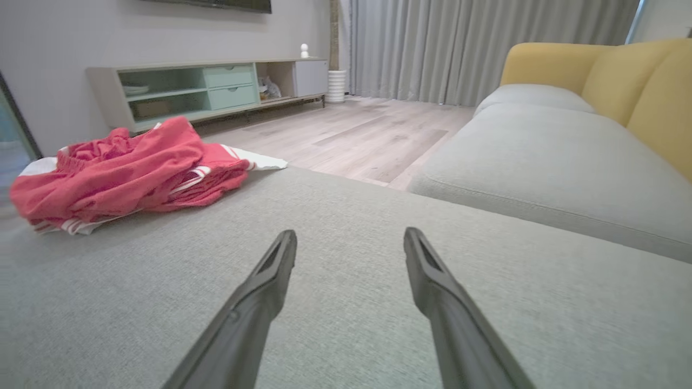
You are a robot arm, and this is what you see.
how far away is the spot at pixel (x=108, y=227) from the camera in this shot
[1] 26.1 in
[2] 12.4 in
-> 2
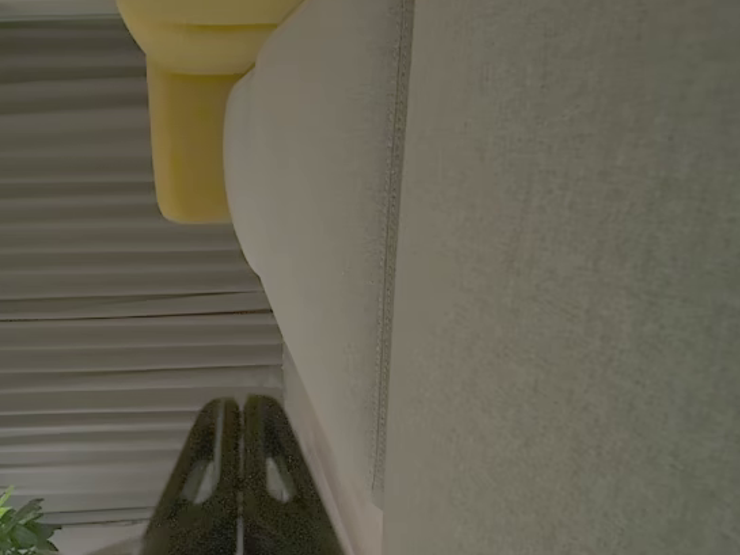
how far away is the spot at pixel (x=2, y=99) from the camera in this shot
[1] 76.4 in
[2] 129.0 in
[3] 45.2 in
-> 2
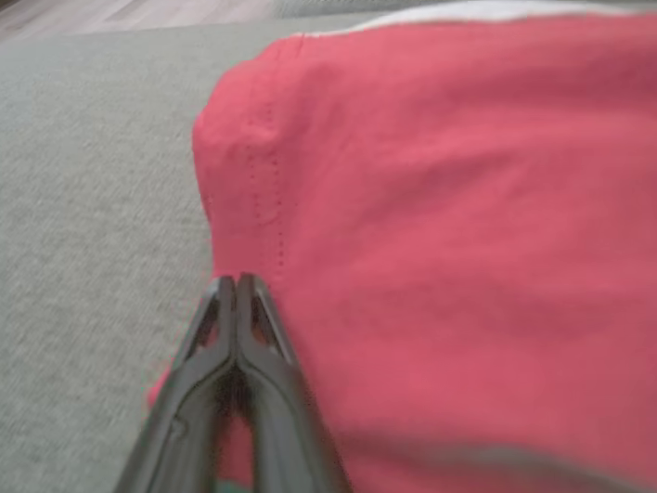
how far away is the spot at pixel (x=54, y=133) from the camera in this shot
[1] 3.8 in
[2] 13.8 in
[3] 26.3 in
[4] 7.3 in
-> 4
